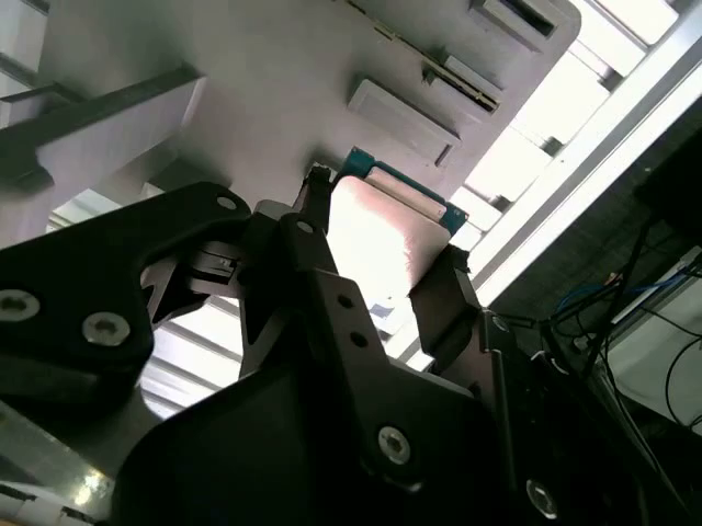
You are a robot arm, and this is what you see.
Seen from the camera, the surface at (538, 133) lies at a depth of 0.23 meters.
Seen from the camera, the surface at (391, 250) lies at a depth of 0.15 meters.
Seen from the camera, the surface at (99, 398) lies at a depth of 0.06 meters.
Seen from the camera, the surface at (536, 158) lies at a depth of 0.23 meters.
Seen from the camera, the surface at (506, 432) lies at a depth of 0.08 meters.
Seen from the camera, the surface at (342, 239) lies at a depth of 0.14 meters.
